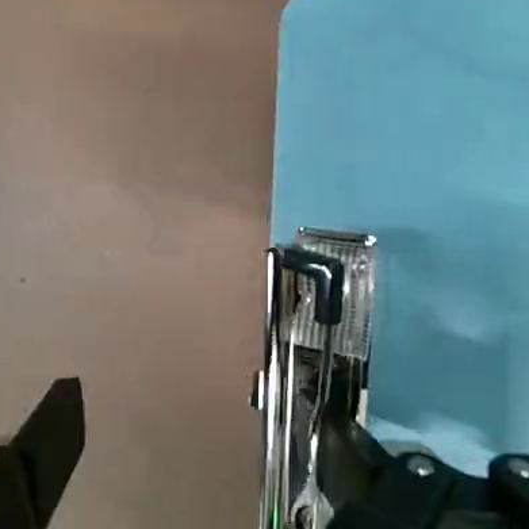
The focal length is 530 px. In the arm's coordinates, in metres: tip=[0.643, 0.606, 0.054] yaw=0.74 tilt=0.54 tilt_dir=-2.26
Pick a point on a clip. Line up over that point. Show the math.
Clip: at (333, 284)
Spot straight below the gripper: (265, 335)
Offset right in the image ≈ 0.039 m
Offset up in the image ≈ 0.038 m
Image right, in the arm's axes = (cos(yaw), sin(yaw)) = (cos(0.74), sin(0.74)) = (0.738, 0.674)
Image up, in the arm's axes = (-sin(yaw), cos(yaw)) = (-0.674, 0.738)
Move = offset right * image right + offset up * image up = 0.039 * (0.738, 0.674) + 0.038 * (-0.674, 0.738) = (0.003, 0.054) m
Goal = tip + move = (0.643, 0.606) + (0.003, 0.054) = (0.646, 0.660) m
Length of the move = sqrt(0.003^2 + 0.054^2) = 0.054 m
Lined up already (within 0.02 m)? 0.054 >= 0.02, so no
